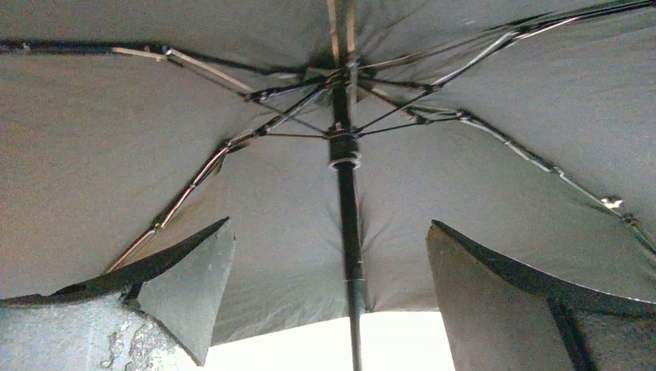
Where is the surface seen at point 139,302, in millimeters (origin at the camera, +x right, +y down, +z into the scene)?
(-45, 26, 76)

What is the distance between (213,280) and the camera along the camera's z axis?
0.405 feet

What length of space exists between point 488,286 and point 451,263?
0.03 meters

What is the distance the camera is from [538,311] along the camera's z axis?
0.230ft

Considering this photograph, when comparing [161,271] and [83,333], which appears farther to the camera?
[161,271]

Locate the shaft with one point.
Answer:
(348, 232)

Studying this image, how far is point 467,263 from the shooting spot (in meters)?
0.11

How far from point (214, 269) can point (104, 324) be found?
0.06 m

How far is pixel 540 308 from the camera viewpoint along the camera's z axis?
0.228ft

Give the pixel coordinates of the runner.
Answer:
(343,147)

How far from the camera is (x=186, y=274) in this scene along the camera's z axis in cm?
10.1

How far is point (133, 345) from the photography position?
0.244 ft

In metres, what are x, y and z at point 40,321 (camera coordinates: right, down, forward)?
(-0.045, 0.020, 0.051)

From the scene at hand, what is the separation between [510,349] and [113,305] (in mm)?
91

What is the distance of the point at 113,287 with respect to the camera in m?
0.08

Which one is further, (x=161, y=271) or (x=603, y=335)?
(x=161, y=271)

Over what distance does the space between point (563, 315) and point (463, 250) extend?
1.91 inches

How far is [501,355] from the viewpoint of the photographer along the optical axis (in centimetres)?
8.5
